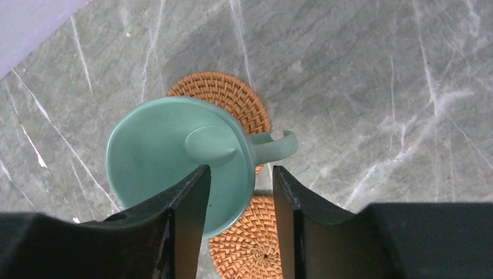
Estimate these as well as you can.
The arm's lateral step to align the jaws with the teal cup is five centimetres to the left.
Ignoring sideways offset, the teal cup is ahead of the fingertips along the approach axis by four centimetres.
